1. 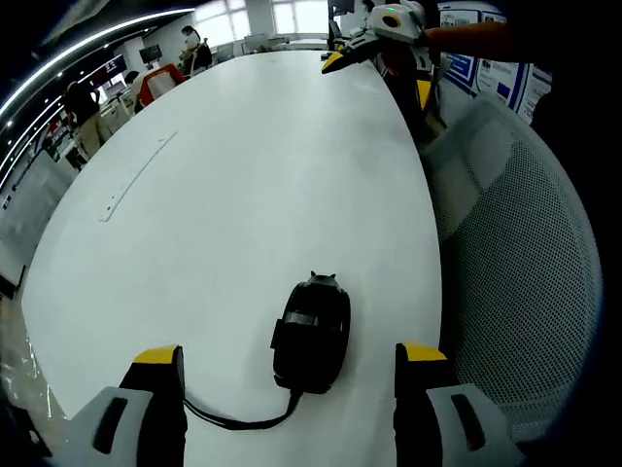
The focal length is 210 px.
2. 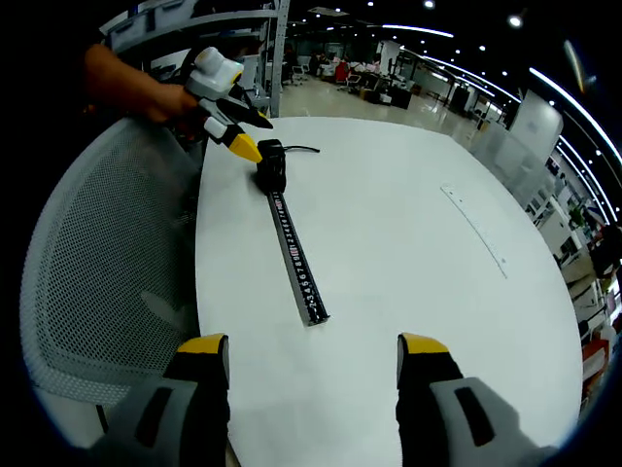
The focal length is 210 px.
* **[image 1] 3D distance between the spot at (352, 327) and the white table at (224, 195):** 0.238 m.
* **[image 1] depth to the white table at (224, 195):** 0.276 m.
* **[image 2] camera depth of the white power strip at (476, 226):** 0.402 m.
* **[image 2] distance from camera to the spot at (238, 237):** 0.297 m.
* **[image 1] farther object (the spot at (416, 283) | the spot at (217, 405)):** The spot at (416, 283).
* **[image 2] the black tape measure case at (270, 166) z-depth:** 0.324 m.
